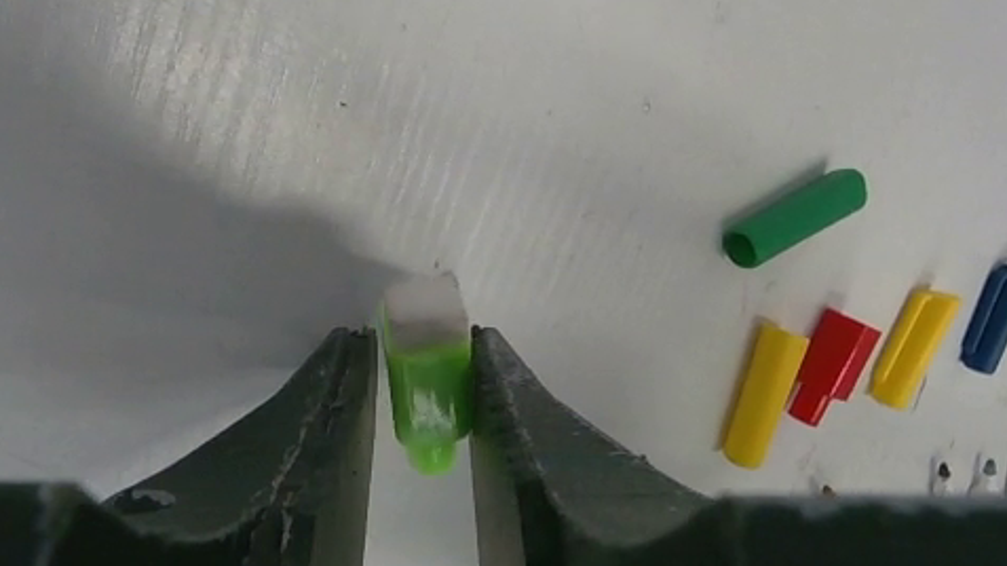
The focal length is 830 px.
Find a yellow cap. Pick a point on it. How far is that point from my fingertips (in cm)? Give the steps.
Where the fingertips would meet: at (419, 343), depth ≈ 14.9 cm
Yellow cap: at (777, 355), depth ≈ 22.0 cm
Ahead = object depth - fingertip depth = 22.0 - 14.9 = 7.1 cm
Right of the fingertips ≈ 9.6 cm
Down from the fingertips ≈ 1.2 cm
Straight-line distance = sqrt(ahead^2 + right^2 + down^2) = sqrt(7.1^2 + 9.6^2 + 1.2^2) = 12.0 cm
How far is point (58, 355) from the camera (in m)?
0.122
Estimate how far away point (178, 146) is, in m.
0.122
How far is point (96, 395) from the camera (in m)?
0.128
